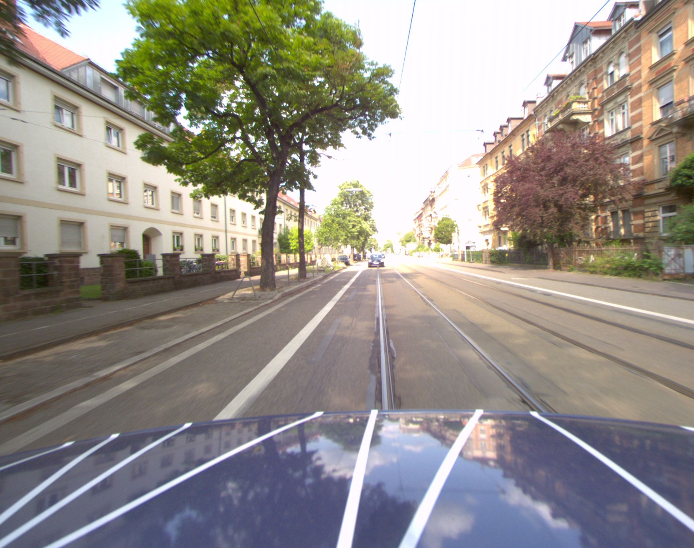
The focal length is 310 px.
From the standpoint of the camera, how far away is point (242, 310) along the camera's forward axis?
34.1ft

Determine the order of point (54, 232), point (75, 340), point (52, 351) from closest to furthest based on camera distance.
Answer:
point (52, 351), point (75, 340), point (54, 232)

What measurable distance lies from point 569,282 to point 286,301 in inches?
489

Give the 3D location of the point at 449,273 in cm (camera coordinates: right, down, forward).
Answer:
(726, -4, 2109)

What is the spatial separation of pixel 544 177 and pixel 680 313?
13.9m

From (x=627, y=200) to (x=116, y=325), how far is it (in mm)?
27565

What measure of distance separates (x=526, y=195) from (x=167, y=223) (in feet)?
79.3

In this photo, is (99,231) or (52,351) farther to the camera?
(99,231)

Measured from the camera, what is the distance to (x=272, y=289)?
13.4 m

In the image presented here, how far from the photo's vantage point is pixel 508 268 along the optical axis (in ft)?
74.0

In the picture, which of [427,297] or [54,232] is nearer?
[427,297]

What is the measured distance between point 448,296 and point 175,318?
860 cm

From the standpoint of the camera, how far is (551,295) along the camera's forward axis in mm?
10024

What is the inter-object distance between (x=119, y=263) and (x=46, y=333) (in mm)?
4434

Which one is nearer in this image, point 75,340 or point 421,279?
point 75,340

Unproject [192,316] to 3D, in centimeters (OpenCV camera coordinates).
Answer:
(-447, 122, 971)

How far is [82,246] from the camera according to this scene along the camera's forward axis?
56.3 ft

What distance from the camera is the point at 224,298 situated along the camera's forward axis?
495 inches

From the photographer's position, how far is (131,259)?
47.3 feet

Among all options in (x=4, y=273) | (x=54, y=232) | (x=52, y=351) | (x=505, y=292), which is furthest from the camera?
(x=54, y=232)

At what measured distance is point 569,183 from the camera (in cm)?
1662

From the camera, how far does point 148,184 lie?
21.4 metres

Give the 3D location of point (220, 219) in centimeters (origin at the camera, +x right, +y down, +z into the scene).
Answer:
(-1184, -529, 3073)
